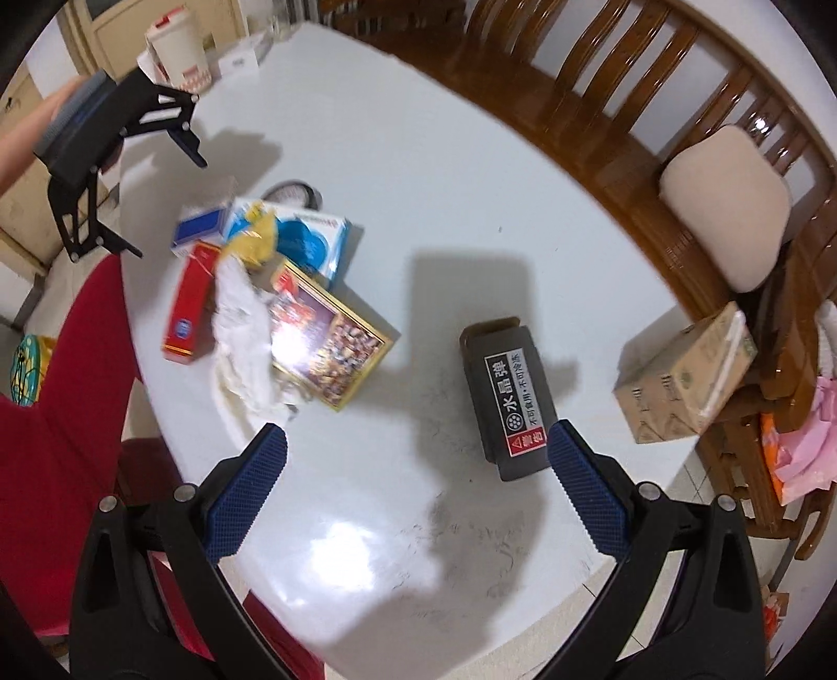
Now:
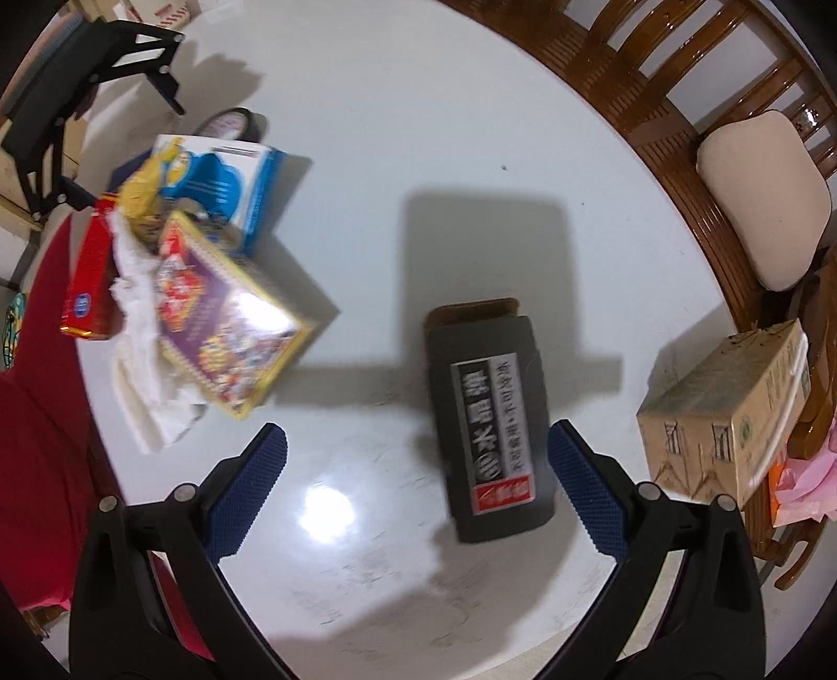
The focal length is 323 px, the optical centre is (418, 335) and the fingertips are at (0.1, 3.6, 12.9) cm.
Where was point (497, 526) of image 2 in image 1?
[526, 465]
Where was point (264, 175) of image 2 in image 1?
[341, 239]
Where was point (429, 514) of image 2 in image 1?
[476, 472]
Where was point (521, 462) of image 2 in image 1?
[535, 418]
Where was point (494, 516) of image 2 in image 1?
[523, 457]
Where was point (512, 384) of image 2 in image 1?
[522, 368]
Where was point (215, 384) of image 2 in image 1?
[319, 385]
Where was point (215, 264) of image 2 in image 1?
[321, 299]
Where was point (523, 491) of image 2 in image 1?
[539, 439]
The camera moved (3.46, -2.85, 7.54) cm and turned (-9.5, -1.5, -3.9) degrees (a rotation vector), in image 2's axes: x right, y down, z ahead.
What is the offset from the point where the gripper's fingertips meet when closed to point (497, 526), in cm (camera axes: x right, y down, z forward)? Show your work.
In image 1: (526, 465)
Lens distortion: too large to triangulate
Depth by eye ≈ 12.2 cm
Right of the camera ≈ 3.5 cm
Down from the camera ≈ 8.5 cm
From the fingertips = (right, down, depth) - fingertips = (3.5, 8.5, 12.2) - (0.1, 3.6, 12.9) = (3.4, 4.9, -0.7) cm
Between the fingers? no
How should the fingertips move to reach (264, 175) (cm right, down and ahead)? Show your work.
In image 1: (341, 239)
Lens distortion: too large to triangulate
Depth by eye ≈ 13.6 cm
Right of the camera ≈ -7.9 cm
Down from the camera ≈ -8.1 cm
From the fingertips = (right, down, depth) - fingertips = (-7.9, -8.1, 13.6) - (0.1, 3.6, 12.9) = (-8.0, -11.7, 0.7) cm
Between the fingers? no
